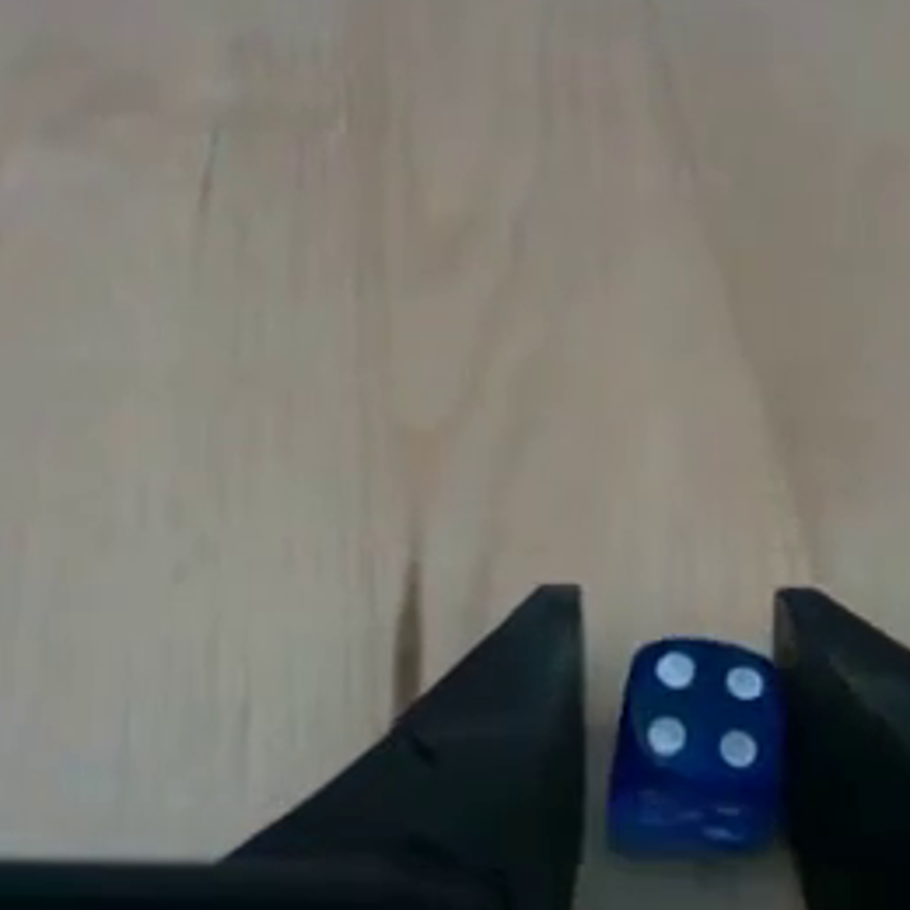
Operator: I'm curious how wide the small blue die is. Give it in millimeters. No need to be exact. Say it as you would aloud.
Robot: thirteen millimetres
